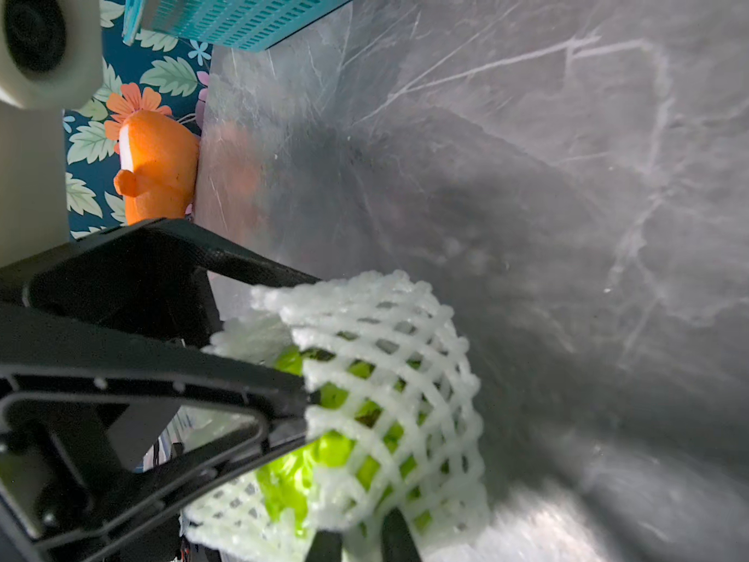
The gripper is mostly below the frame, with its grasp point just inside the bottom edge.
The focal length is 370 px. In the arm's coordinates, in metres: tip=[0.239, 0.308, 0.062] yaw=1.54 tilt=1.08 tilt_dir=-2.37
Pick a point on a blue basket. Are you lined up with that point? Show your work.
Blue basket: pixel (235, 23)
Spot straight below the gripper: (483, 499)
Gap right in the picture ≈ -0.147 m
Gap up in the picture ≈ 0.278 m
Picture right, in the arm's axes = (cos(yaw), sin(yaw)) = (cos(1.54), sin(1.54)) = (0.031, 1.000)
Picture up, in the arm's axes = (-sin(yaw), cos(yaw)) = (-1.000, 0.031)
Move = gap right * picture right + gap up * picture up = -0.147 * (0.031, 1.000) + 0.278 * (-1.000, 0.031) = (-0.283, -0.138) m
New position = tip + move = (0.239, 0.308) + (-0.283, -0.138) = (-0.044, 0.170) m
Length of the move = sqrt((-0.283)^2 + (-0.138)^2) = 0.315 m
Lined up (within 0.02 m)? 0.315 >= 0.02, so no
